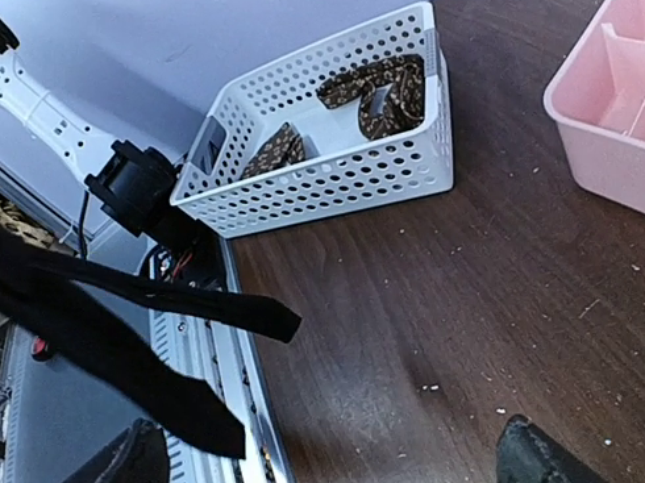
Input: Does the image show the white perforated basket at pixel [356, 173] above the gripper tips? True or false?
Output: true
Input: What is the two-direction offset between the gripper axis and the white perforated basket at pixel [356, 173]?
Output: 2.5 cm right, 3.4 cm down
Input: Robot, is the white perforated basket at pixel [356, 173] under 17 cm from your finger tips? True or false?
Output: false
